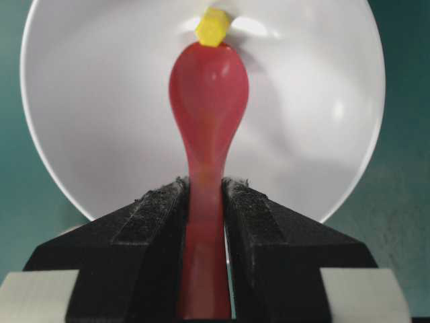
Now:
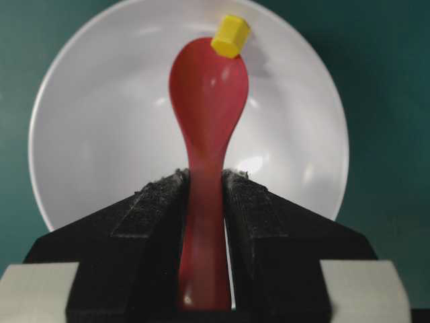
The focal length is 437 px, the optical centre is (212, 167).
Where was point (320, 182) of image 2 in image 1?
[351, 118]
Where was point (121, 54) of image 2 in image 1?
out of view
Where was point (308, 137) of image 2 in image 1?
[342, 60]
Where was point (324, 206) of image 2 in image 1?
[353, 149]
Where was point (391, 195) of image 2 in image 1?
out of view
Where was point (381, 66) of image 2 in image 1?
out of view
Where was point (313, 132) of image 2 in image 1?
[348, 55]
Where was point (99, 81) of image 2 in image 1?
out of view
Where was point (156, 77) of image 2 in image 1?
out of view
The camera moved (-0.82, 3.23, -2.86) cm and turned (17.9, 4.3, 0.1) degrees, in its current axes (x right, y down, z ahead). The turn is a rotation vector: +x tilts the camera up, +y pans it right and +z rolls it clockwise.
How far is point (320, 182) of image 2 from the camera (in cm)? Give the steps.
In image 1: (351, 118)
Lens distortion: small
With the camera's turn undone = (351, 118) rotated by (-17.9, -4.3, -0.1) degrees = (317, 255)
Disparity in y = 255 - 182 = 73 px
Pixels from centre = 255 - 167 = 88 px
Depth = (focal length * move down - pixels from centre * move ahead) / disparity = (437 * 3.23 - 88 * (-2.86)) / 73 = (1411.51 - (-251.68)) / 73 = 1663.19 / 73 = 22.8 cm
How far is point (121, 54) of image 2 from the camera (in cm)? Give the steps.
In image 1: out of view, so can't triangulate
Depth ≈ 26.1 cm
